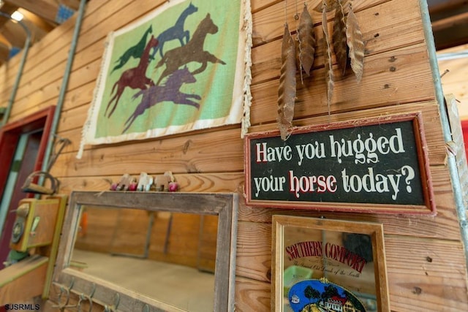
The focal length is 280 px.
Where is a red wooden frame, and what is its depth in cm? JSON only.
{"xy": [354, 207], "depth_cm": 65.6}
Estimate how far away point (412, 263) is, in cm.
62.5
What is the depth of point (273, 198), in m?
0.763
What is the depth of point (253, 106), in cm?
91.0
